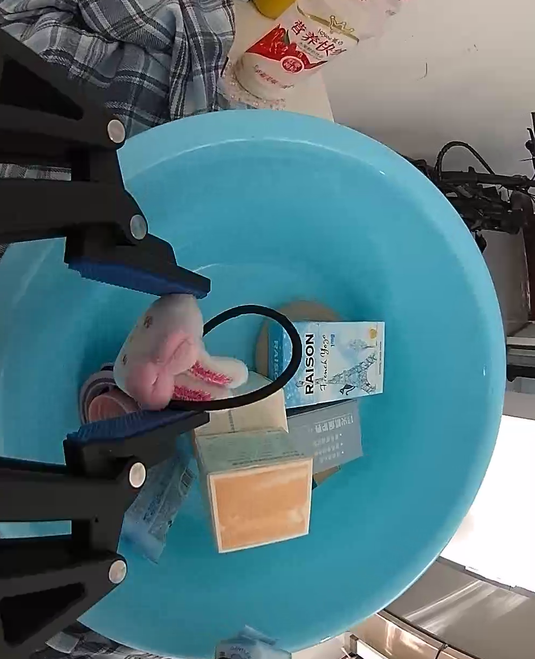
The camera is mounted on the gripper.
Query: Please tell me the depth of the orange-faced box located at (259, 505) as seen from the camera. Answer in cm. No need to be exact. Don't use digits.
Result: fourteen centimetres
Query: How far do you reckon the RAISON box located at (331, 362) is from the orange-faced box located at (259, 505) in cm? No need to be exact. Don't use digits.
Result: eleven centimetres
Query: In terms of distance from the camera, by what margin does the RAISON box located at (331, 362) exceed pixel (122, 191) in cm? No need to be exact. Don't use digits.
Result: fifteen centimetres
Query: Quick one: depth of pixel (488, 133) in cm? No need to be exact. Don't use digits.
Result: one hundred twelve centimetres
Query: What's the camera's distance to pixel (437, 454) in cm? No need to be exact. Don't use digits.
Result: twenty-one centimetres
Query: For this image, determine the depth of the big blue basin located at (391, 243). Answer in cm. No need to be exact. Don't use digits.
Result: nineteen centimetres
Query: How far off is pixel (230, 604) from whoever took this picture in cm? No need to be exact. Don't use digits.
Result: sixteen centimetres
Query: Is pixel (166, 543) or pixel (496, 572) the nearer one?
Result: pixel (166, 543)
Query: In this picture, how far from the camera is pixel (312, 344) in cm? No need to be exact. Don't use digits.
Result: twenty-one centimetres
